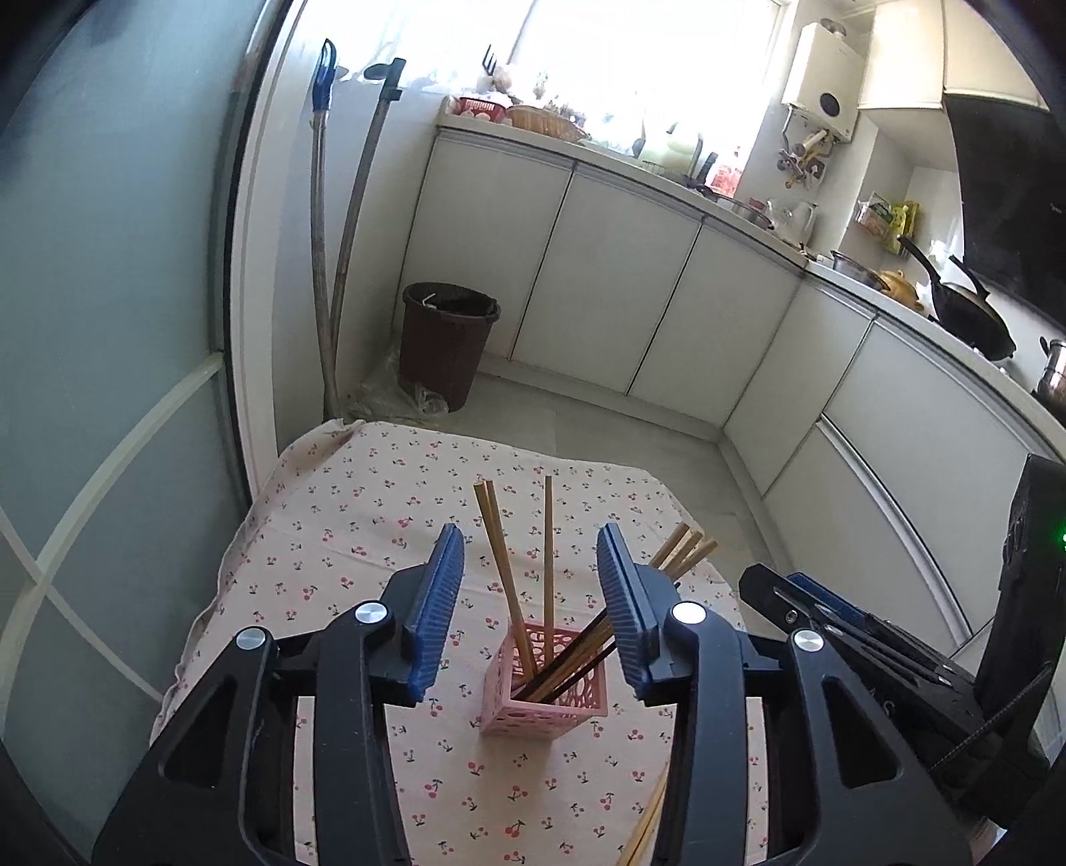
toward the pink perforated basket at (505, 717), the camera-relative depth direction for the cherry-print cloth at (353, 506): closer
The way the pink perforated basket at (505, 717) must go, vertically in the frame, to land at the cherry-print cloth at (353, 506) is up.
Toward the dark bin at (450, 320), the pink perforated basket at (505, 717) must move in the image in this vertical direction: up.
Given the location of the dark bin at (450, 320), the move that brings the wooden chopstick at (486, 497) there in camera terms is 164 mm to the left, 307 mm up and 658 mm forward.
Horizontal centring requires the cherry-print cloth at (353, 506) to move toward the right.
